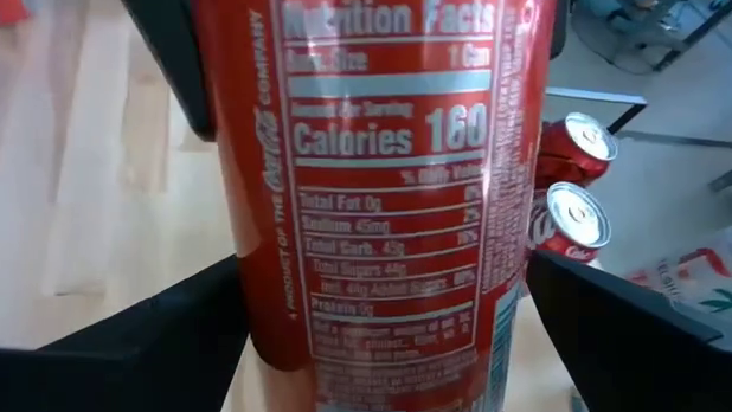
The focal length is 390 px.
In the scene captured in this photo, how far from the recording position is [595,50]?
2870mm

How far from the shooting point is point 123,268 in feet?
1.042

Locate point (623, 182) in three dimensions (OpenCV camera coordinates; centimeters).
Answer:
(146.1, -13.1, 216.1)

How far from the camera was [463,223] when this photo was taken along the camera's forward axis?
0.064 m

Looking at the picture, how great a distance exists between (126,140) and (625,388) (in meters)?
0.431

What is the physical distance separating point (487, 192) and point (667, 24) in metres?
4.017

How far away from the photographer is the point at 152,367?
6.1cm

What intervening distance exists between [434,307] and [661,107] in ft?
11.428

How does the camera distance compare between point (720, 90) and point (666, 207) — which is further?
point (720, 90)

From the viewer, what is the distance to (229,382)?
8.9 centimetres

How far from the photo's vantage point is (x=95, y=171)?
0.352 metres

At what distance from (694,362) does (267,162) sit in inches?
2.93

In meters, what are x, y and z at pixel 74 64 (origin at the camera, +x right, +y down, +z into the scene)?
(-0.310, -0.150, 0.405)

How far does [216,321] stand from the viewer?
0.081 metres

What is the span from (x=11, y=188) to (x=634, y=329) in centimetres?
43.0

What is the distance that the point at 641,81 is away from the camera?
112.58 inches

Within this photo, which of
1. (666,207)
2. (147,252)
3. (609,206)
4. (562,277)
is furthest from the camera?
(666,207)

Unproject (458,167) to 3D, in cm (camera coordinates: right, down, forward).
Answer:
(1.5, -0.6, 6.1)

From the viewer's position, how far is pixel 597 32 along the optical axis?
3029mm

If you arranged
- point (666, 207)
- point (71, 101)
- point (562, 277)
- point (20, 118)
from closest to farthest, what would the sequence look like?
point (562, 277), point (20, 118), point (71, 101), point (666, 207)

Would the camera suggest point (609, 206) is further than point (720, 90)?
No

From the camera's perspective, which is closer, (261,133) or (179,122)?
(261,133)

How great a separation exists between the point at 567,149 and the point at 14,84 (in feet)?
1.713
